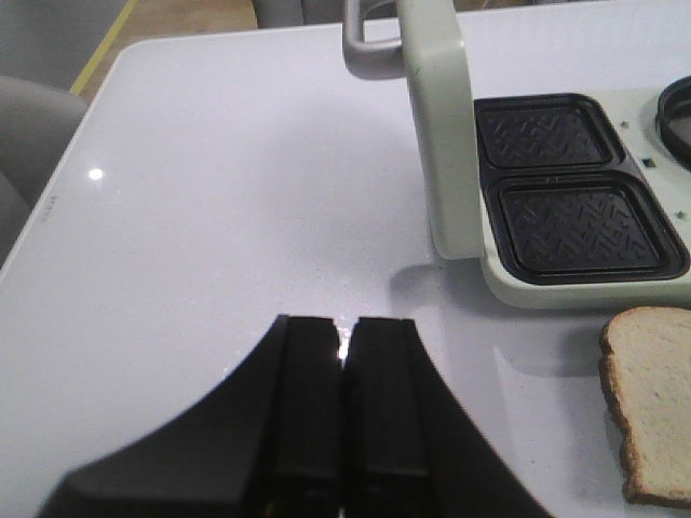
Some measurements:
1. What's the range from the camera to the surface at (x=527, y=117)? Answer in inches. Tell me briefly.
21.5 in from the camera.
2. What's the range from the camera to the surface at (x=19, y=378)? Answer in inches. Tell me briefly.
17.3 in from the camera.
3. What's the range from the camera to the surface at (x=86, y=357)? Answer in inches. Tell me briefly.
17.6 in from the camera.
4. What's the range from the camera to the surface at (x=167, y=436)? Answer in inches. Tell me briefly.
2.9 in from the camera.
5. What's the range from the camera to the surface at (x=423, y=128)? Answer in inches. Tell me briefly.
11.5 in from the camera.
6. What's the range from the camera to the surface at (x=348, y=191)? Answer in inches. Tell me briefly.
22.4 in from the camera.
